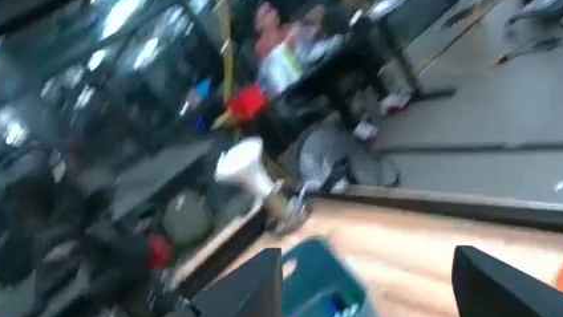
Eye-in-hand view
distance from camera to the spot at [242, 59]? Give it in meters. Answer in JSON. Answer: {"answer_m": 3.387}
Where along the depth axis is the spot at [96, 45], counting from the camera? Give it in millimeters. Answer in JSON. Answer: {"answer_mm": 3389}
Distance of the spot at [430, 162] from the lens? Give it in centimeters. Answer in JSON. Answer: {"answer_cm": 256.7}
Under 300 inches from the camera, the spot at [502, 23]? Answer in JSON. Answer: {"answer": true}
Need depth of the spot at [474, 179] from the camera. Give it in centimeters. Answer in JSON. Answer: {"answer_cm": 213.1}
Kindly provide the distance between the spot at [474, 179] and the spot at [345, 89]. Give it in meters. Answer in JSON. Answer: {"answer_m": 1.844}
